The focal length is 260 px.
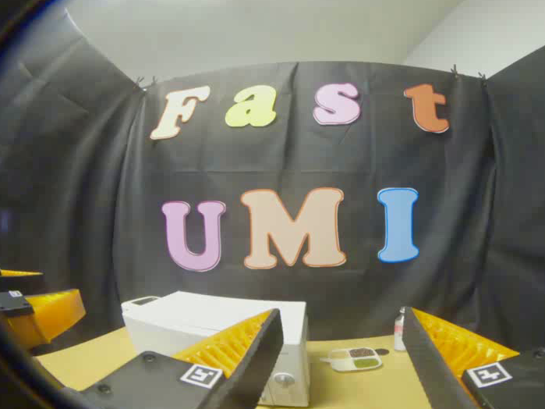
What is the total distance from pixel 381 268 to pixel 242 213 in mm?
614

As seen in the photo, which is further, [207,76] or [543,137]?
[207,76]

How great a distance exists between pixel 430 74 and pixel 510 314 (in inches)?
57.26

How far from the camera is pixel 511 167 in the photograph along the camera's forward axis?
0.70 metres

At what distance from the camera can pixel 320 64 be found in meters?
1.09

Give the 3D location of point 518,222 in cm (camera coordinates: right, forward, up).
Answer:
(94.8, 62.8, -8.4)

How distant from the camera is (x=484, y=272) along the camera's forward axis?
78.6cm

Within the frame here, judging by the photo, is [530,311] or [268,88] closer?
[530,311]

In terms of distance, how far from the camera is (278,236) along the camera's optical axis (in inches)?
38.22

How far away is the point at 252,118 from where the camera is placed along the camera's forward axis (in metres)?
1.09

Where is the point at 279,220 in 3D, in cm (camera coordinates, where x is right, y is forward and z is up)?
(2.6, 97.8, -7.0)

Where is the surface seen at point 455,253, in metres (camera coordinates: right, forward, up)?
(0.769, 0.849, -0.246)

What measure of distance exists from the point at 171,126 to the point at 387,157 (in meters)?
1.07

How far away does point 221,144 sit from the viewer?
1090mm

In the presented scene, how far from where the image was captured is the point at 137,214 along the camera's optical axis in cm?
110.3

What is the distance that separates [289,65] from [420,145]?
2.640 feet

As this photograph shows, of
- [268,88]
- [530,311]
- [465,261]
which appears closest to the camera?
[530,311]

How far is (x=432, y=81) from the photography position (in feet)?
3.28

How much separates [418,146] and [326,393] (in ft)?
3.76

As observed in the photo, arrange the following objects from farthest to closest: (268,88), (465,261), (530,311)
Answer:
(268,88) > (465,261) > (530,311)

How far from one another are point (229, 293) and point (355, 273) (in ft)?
1.71

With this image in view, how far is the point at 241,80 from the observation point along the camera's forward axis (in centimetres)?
114.8
